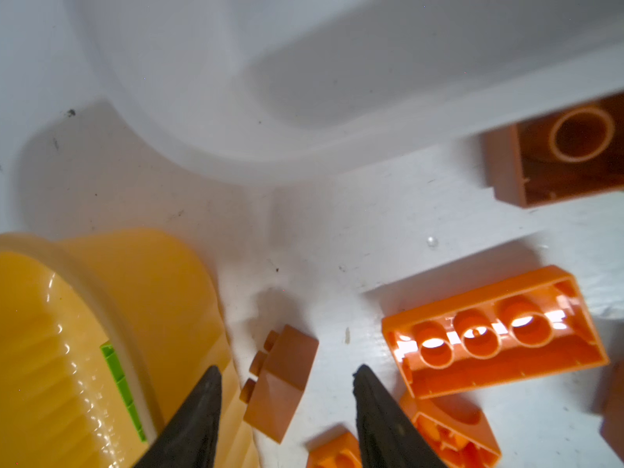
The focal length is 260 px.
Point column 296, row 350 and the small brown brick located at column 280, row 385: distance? 2 centimetres.
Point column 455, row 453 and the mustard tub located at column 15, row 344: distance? 26 centimetres.
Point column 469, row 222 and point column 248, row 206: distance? 9 centimetres.
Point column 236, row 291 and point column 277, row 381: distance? 5 centimetres.
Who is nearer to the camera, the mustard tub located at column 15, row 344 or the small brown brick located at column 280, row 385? The small brown brick.
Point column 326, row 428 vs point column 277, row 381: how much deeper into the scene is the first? 4 centimetres.
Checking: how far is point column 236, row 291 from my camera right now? 14 centimetres.
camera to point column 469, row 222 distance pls 11 centimetres.
